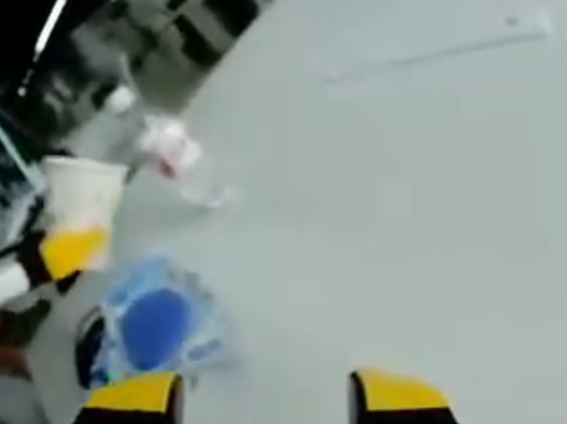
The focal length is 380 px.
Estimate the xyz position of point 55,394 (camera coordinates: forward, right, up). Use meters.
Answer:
(0.422, -0.315, -0.261)

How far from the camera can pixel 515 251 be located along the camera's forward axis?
0.657ft

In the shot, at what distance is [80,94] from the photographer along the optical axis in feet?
11.95

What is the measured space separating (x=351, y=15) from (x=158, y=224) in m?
0.46

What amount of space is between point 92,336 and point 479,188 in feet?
1.48

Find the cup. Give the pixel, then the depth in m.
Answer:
(82,192), 0.247 m

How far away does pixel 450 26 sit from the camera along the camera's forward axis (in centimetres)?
38.0

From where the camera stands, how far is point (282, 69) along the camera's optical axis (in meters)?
0.60

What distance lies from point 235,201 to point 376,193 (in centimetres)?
18.5

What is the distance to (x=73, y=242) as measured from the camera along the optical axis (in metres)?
0.24

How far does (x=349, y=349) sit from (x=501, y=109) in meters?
0.22

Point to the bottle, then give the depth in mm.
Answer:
[177,150], 398 mm

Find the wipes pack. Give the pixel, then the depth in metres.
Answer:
(158, 318), 0.333 metres

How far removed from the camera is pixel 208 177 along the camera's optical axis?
44.0cm

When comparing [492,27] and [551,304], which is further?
[492,27]

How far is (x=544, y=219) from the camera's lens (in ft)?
0.65

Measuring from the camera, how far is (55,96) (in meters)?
3.54

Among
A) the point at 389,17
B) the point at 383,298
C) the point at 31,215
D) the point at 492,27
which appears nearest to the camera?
the point at 383,298

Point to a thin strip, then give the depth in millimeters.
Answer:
[443, 47], 365 millimeters

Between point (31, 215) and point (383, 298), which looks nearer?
point (383, 298)

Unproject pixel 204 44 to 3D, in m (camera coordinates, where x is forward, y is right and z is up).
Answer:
(3.756, -0.821, 1.802)
